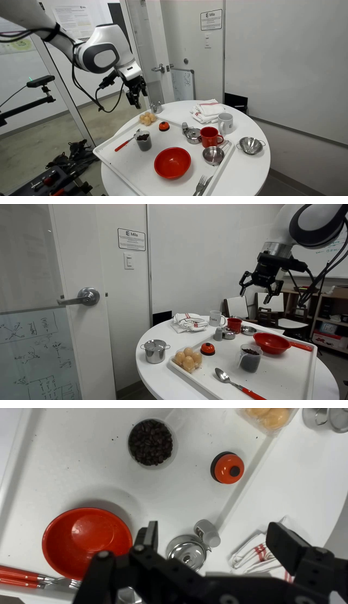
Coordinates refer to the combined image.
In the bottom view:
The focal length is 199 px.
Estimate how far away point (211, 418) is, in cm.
39.9
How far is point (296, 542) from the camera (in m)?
0.128
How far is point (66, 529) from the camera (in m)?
0.422
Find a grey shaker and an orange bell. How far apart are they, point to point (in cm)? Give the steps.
Grey shaker: at (207, 532), depth ~ 44.2 cm
Orange bell: at (229, 468), depth ~ 40.4 cm
Gap across the image ~ 14.0 cm
Depth gap = 44.2 - 40.4 = 3.8 cm
Total distance = sqrt(gap across the image**2 + depth gap**2) = sqrt(14.0**2 + 3.8**2) = 14.5 cm
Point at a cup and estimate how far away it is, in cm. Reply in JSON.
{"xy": [150, 443], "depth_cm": 36.1}
